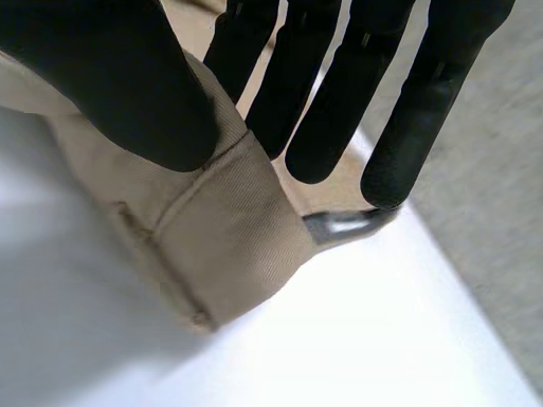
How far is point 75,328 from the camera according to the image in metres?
0.151

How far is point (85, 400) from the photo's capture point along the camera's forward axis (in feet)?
0.465

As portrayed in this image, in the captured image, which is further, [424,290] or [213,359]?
[424,290]

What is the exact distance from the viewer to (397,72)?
596 millimetres

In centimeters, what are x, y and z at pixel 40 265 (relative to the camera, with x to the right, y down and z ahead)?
(-8.7, 2.4, 15.4)

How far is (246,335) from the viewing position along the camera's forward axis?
21.2 cm

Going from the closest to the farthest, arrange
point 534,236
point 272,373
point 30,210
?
point 30,210 < point 272,373 < point 534,236

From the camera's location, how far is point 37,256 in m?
0.155

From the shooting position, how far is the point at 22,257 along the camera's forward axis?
15.1cm

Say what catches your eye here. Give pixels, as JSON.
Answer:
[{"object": "cloth", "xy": [220, 251]}]

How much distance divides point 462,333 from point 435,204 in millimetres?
192

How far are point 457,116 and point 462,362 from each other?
1.041ft

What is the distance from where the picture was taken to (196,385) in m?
0.176

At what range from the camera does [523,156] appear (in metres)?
0.532

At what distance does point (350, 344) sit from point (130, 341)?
162 mm

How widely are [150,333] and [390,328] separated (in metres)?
0.220

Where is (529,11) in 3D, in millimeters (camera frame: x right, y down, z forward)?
(315, -235, 509)
